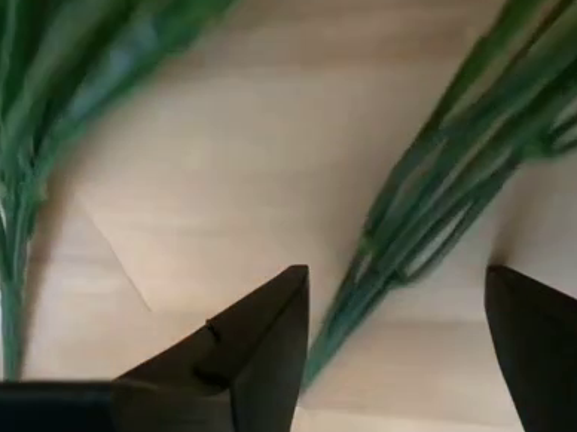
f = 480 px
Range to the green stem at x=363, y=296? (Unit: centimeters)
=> 11 cm
